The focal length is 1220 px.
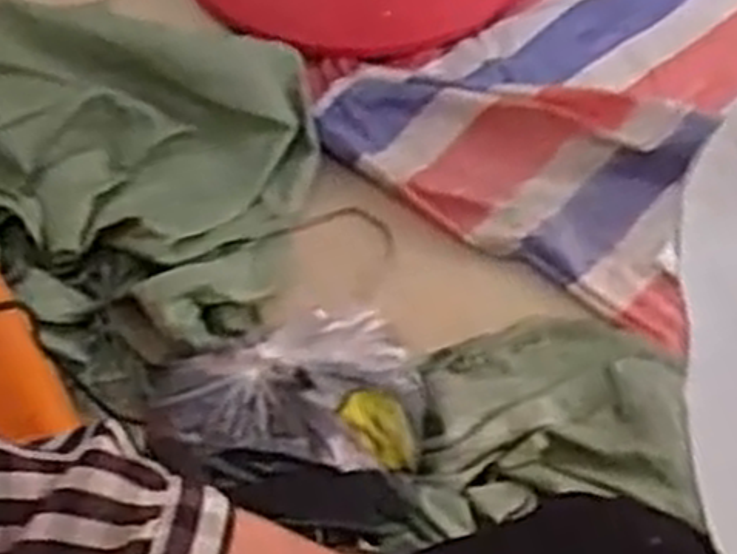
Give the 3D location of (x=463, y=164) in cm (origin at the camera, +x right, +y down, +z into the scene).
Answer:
(9.5, -11.3, 122.7)

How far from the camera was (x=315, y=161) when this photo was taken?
4.011 feet

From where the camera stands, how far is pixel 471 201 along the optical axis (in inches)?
47.25

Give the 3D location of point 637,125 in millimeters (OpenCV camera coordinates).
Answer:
(264, -149, 1204)

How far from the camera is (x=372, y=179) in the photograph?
121.9 centimetres

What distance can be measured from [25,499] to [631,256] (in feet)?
2.77

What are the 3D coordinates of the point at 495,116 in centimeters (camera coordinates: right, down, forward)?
(13.0, -16.4, 124.5)

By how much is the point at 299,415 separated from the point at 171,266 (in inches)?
9.49

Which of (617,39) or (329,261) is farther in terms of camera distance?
(617,39)

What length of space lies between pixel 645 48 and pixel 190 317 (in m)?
0.62

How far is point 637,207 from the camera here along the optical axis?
1184 millimetres

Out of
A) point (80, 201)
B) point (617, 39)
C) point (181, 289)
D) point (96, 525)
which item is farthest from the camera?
point (617, 39)

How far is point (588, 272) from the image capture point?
114.8 centimetres

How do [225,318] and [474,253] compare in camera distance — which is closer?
[225,318]

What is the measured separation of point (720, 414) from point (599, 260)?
63.4 centimetres

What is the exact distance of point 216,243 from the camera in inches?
45.08

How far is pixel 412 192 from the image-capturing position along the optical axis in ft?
3.97

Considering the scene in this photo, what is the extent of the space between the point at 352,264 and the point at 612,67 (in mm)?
405

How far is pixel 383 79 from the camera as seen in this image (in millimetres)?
1281

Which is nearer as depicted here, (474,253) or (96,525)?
(96,525)

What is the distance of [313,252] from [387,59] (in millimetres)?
303

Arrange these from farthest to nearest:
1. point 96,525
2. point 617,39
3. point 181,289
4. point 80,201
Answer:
point 617,39 > point 80,201 > point 181,289 > point 96,525

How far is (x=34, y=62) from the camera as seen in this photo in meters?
1.21
